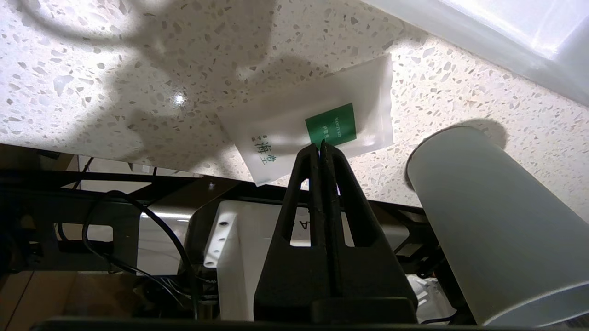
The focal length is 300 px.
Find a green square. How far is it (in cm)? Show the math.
Position in the image: (332, 124)
Endpoints: (309, 135), (354, 120)
Apparent span = √((354 - 309)² + (135 - 120)²) = 47 px
Physical span ≈ 2.8 cm
Distance from the camera = focal length × physical span / apparent span = 300 × 2.8 / 47 = 17.9 cm
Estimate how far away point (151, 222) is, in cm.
32.3
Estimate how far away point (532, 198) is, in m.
0.16
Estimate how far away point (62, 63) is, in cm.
13.5
